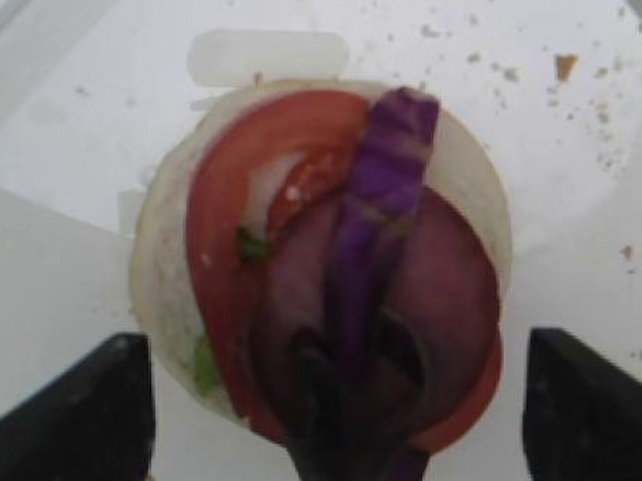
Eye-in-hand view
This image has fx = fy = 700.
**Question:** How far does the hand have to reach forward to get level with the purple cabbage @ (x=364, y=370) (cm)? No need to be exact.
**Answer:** Along the tool axis, the purple cabbage @ (x=364, y=370) sits beyond the tool tip by 2 cm.

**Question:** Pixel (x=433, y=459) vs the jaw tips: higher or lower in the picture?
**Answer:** Pixel (x=433, y=459) is lower in the picture.

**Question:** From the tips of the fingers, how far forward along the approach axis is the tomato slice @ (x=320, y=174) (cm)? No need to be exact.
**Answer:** The along-axis distance from the fingertips to the tomato slice @ (x=320, y=174) works out to 5 cm.

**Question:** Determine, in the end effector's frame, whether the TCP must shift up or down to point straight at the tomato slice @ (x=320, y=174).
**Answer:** For pointing at the tomato slice @ (x=320, y=174), the required vertical shift in gripper coordinates is up.

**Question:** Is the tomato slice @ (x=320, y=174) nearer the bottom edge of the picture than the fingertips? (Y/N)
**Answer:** N.

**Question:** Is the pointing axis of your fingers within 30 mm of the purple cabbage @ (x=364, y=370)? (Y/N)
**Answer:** Y.

